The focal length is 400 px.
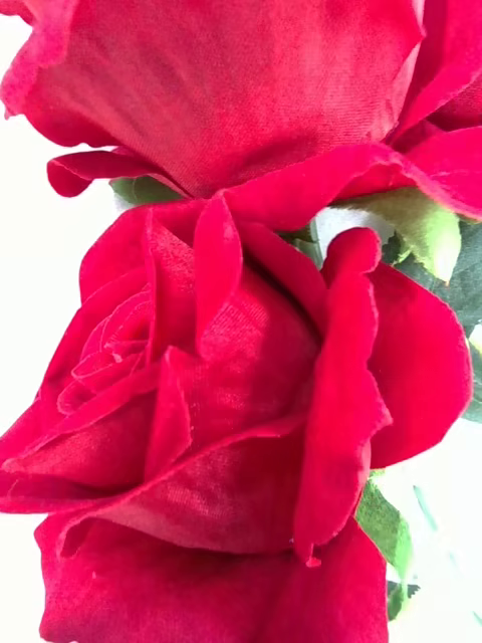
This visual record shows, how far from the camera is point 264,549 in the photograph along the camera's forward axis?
7.5 centimetres

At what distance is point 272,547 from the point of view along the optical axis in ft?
0.25
